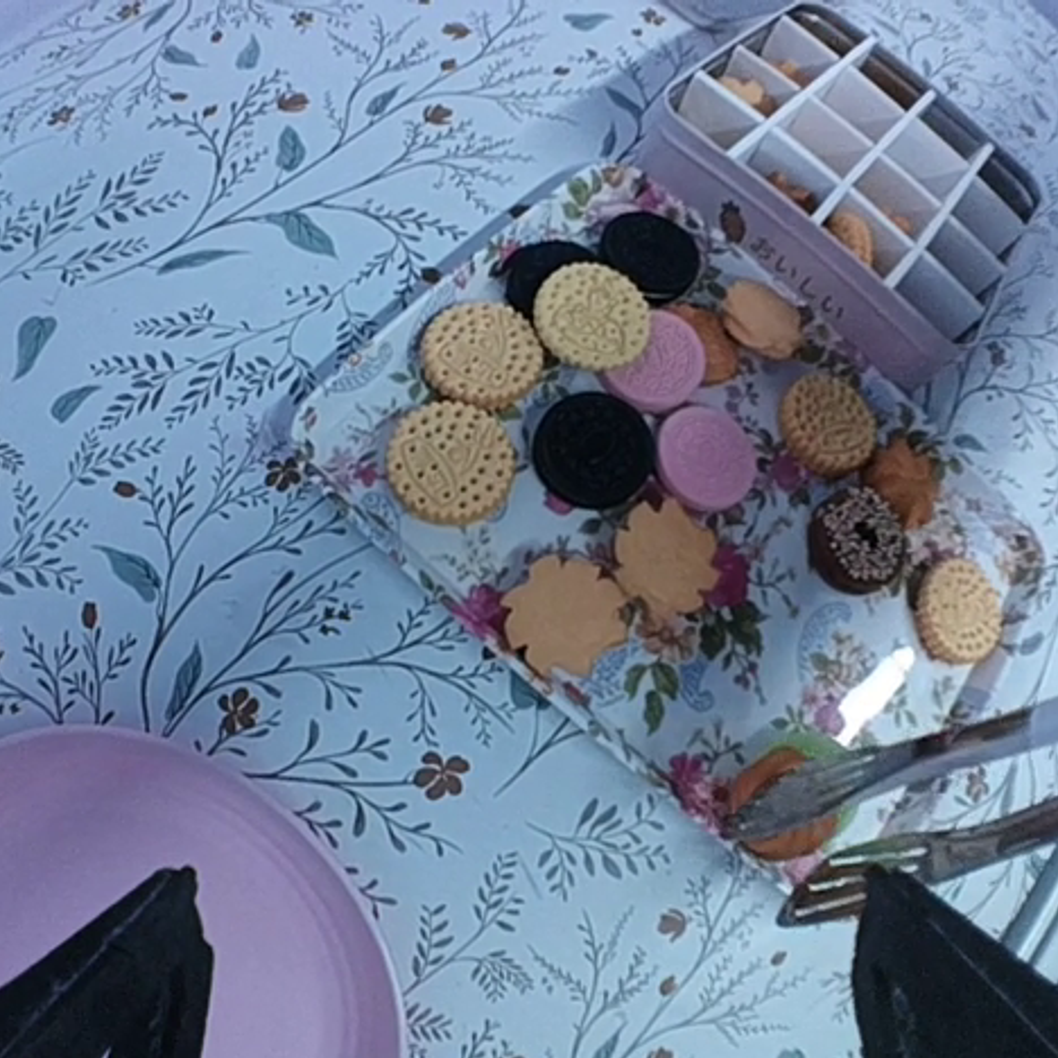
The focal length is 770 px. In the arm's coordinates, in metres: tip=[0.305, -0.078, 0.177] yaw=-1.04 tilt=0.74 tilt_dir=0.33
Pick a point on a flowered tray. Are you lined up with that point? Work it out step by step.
Flowered tray: at (787, 661)
Going straight down, the gripper lands at: (442, 814)
Offset right in the picture ≈ 0.135 m
Offset up in the picture ≈ 0.055 m
Picture right, in the arm's axes = (cos(yaw), sin(yaw)) = (cos(-1.04), sin(-1.04)) = (0.506, -0.862)
Picture up, in the arm's axes = (-sin(yaw), cos(yaw)) = (0.862, 0.506)
Move = offset right × picture right + offset up × picture up = 0.135 × (0.506, -0.862) + 0.055 × (0.862, 0.506) = (0.116, -0.089) m
Goal = tip + move = (0.305, -0.078) + (0.116, -0.089) = (0.421, -0.167) m
Length of the move = √(0.116² + (-0.089)²) = 0.146 m
Lined up (within 0.02 m)? 0.146 ≥ 0.02, so no
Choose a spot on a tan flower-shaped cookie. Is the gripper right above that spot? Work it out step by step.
Tan flower-shaped cookie: at (566, 604)
Going straight down, the gripper lands at: (442, 814)
Offset right in the picture ≈ 0.041 m
Offset up in the picture ≈ 0.074 m
Picture right, in the arm's axes = (cos(yaw), sin(yaw)) = (cos(-1.04), sin(-1.04)) = (0.506, -0.862)
Picture up, in the arm's axes = (-sin(yaw), cos(yaw)) = (0.862, 0.506)
Move = offset right × picture right + offset up × picture up = 0.041 × (0.506, -0.862) + 0.074 × (0.862, 0.506) = (0.085, 0.002) m
Goal = tip + move = (0.305, -0.078) + (0.085, 0.002) = (0.390, -0.076) m
Length of the move = √(0.085² + 0.002²) = 0.085 m
Lined up (within 0.02 m)? 0.085 ≥ 0.02, so no
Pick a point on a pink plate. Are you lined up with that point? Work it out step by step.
Pink plate: at (48, 824)
Going straight down, the gripper lands at: (442, 814)
Offset right in the picture ≈ -0.143 m
Offset up in the picture ≈ -0.012 m
Picture right, in the arm's axes = (cos(yaw), sin(yaw)) = (cos(-1.04), sin(-1.04)) = (0.506, -0.862)
Picture up, in the arm's axes = (-sin(yaw), cos(yaw)) = (0.862, 0.506)
Move = offset right × picture right + offset up × picture up = -0.143 × (0.506, -0.862) + (-0.012) × (0.862, 0.506) = (-0.083, 0.117) m
Goal = tip + move = (0.305, -0.078) + (-0.083, 0.117) = (0.222, 0.039) m
Length of the move = √((-0.083)² + 0.117²) = 0.143 m
Lined up (within 0.02 m)? 0.143 ≥ 0.02, so no
